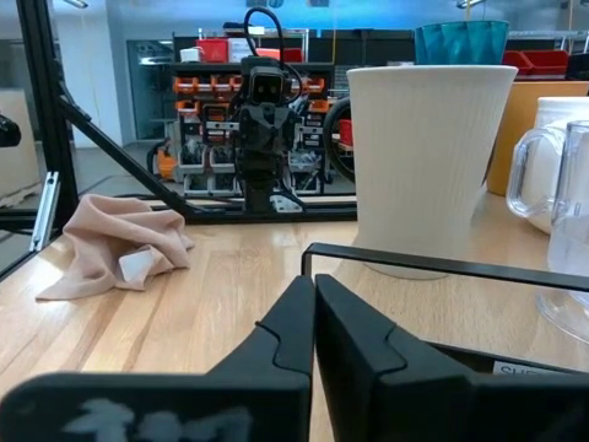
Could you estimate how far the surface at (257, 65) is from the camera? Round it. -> Its depth is about 2 ft.
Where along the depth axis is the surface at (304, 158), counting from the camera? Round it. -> About 8 ft from the camera.
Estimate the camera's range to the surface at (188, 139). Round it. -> That's 8 ft.
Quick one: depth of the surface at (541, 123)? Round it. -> Roughly 1 ft.
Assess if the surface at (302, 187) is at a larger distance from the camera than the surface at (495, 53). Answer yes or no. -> yes
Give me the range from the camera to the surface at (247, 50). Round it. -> Roughly 7 ft from the viewpoint.
